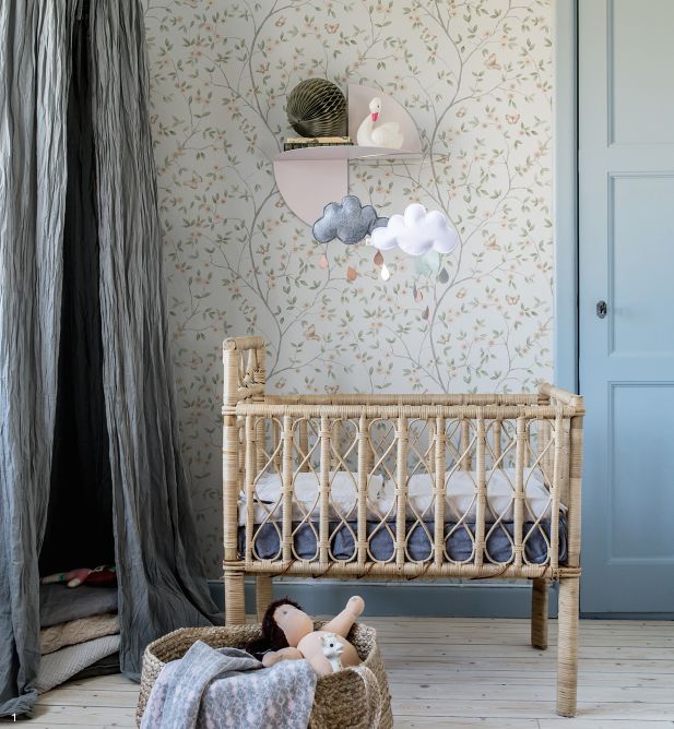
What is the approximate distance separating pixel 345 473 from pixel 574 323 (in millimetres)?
935

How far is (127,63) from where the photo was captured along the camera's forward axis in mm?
2426

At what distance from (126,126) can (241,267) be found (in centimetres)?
60

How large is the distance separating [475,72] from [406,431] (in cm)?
134

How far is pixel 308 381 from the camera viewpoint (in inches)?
110

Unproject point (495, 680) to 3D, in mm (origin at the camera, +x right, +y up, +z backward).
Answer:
(423, -844, -2230)

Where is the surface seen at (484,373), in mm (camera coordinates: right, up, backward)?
(484, -31, -2746)

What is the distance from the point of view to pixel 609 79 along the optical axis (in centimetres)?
268

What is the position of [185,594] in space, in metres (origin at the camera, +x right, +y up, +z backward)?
(-0.46, -0.70, -2.54)

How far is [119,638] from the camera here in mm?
2318

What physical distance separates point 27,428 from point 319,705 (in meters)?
0.99

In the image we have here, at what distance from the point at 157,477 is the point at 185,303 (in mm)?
629

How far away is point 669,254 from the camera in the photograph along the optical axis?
2.69 meters

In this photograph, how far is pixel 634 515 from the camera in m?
2.72

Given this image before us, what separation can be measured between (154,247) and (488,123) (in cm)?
114

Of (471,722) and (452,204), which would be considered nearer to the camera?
(471,722)

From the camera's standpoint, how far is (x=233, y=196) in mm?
2779

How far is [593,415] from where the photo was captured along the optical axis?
272cm

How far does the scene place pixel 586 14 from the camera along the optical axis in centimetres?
266

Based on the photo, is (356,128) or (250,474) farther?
(356,128)

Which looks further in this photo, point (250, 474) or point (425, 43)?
point (425, 43)
